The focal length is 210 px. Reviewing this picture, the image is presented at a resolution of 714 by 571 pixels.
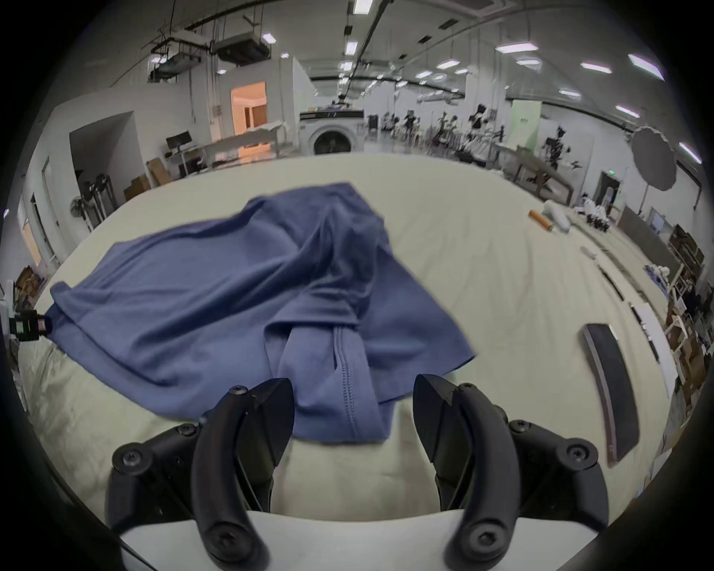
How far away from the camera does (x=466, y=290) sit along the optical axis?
197 mm

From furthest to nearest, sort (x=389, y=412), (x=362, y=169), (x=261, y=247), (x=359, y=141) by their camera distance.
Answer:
(x=359, y=141), (x=362, y=169), (x=261, y=247), (x=389, y=412)

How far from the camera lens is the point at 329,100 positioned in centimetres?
519.6

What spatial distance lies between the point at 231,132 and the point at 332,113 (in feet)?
19.218

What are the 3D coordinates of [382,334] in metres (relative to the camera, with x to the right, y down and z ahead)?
(0.023, 0.045, 0.192)

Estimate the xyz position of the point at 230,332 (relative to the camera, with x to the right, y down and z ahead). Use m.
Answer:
(-0.137, 0.050, 0.198)

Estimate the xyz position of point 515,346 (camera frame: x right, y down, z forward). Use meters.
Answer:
(0.140, 0.053, 0.148)

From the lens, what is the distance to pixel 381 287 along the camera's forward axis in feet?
0.733

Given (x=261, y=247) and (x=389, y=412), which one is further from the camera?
(x=261, y=247)

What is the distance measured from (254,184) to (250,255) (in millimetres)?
361

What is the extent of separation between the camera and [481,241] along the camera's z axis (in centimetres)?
26.9

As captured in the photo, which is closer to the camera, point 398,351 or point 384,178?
point 398,351

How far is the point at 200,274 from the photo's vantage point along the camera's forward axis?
0.211m

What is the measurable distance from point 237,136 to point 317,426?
212.5 centimetres

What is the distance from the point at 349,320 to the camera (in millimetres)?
190

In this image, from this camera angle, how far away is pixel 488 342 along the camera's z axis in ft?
0.503

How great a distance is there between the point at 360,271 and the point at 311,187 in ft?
0.539

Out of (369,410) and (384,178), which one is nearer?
(369,410)

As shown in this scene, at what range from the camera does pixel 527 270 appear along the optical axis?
22.5 centimetres

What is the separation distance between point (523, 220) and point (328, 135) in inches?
74.45

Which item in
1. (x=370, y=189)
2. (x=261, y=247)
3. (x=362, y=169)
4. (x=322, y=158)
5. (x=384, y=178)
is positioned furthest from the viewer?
(x=322, y=158)

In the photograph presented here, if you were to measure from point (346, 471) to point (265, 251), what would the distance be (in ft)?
0.717

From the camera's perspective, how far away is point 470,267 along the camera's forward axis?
0.223 m
